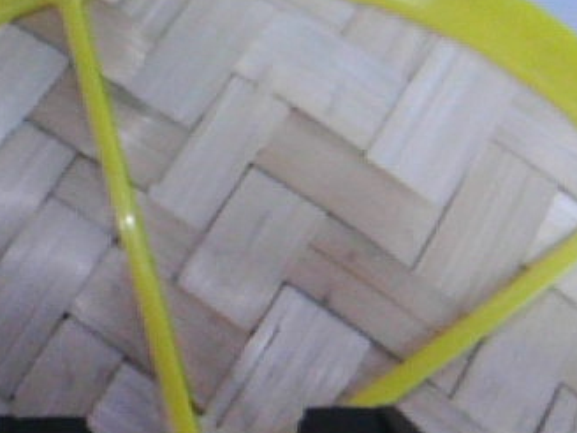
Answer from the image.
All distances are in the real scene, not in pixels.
Euclidean distance pixel (102, 264) to pixel (36, 73) - 3.9 centimetres
camera depth of pixel (36, 73) - 15.9 centimetres
pixel (298, 414) depth estimate - 14.5 centimetres
Euclidean pixel (222, 95)–pixel (124, 178) - 2.4 centimetres
pixel (102, 264) depth from viewpoint - 14.9 centimetres
